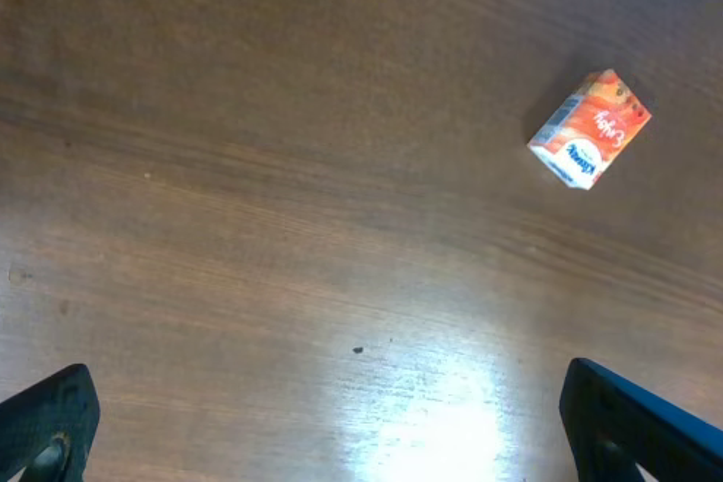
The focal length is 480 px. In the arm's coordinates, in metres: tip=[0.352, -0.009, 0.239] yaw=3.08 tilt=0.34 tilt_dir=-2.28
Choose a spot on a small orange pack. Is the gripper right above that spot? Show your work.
Small orange pack: at (592, 126)
Spot straight below the gripper: (258, 203)
Error right in the image ~ 0.241 m
Error up in the image ~ 0.056 m
Image right, in the arm's axes = (cos(yaw), sin(yaw)) = (cos(3.08), sin(3.08)) = (-0.998, 0.062)
Image up, in the arm's axes = (-sin(yaw), cos(yaw)) = (-0.062, -0.998)
Move = error right * image right + error up * image up = 0.241 * (-0.998, 0.062) + 0.056 * (-0.062, -0.998) = (-0.244, -0.041) m
Goal = tip + move = (0.352, -0.009) + (-0.244, -0.041) = (0.108, -0.050) m
Length of the move = sqrt((-0.244)**2 + (-0.041)**2) = 0.247 m
Lined up (within 0.02 m)? 0.247 >= 0.02, so no
